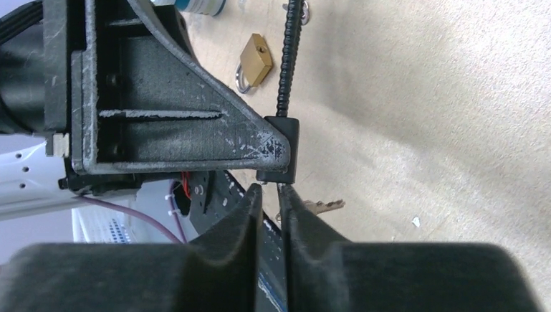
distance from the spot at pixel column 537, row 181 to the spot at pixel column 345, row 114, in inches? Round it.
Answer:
roughly 4in
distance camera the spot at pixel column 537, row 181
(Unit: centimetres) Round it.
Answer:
roughly 14cm
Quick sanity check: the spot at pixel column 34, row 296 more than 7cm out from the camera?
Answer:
no
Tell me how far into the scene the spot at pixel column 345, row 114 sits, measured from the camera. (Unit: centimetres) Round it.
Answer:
roughly 22cm
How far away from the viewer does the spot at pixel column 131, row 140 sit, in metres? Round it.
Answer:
roughly 0.14m
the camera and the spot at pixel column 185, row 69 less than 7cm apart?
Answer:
no
